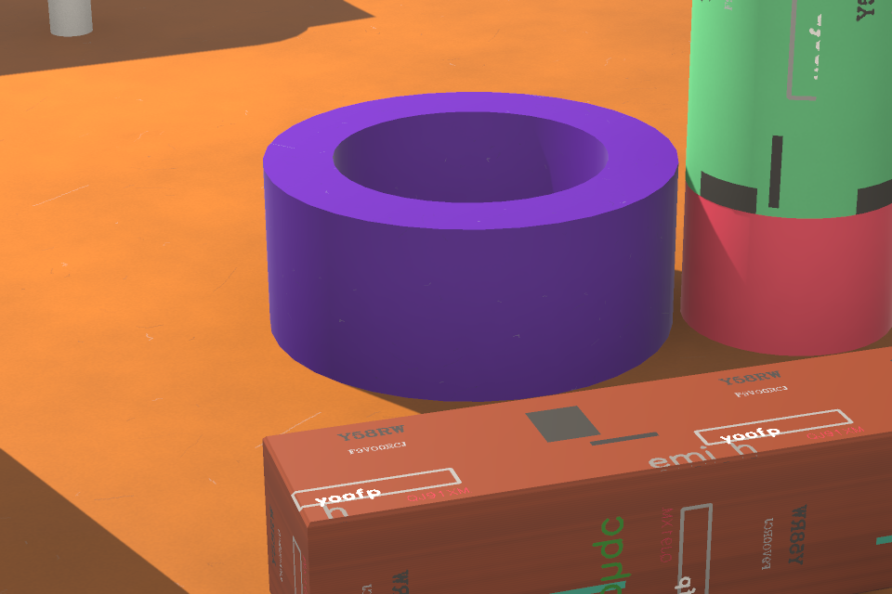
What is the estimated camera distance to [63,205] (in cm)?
67.8

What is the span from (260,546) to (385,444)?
5.5 cm

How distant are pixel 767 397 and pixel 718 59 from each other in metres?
0.125

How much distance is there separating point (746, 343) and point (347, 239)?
0.116 m

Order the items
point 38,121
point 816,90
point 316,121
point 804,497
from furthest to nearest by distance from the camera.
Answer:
point 38,121 > point 316,121 > point 816,90 > point 804,497

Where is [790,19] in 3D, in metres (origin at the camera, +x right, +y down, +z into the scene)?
(0.088, -0.071, 0.531)

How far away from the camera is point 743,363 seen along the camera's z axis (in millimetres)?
563

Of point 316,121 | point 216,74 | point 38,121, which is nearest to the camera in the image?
point 316,121

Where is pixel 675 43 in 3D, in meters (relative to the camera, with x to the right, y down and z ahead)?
(0.093, -0.103, 0.845)

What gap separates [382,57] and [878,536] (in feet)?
1.396

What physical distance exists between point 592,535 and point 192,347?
18.3 cm

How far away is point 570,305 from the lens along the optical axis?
538 mm

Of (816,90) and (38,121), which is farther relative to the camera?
(38,121)

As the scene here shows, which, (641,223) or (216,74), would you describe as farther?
(216,74)

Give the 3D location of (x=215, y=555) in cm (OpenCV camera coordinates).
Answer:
(-5.2, 5.8, 47.1)

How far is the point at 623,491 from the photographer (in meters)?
0.424

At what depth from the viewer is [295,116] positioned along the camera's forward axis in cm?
76.2

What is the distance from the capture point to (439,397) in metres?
0.543

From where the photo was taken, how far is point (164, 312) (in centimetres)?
59.8

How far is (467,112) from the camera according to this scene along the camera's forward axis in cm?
61.1

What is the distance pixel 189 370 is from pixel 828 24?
0.191 m

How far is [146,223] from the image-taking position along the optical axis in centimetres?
66.3
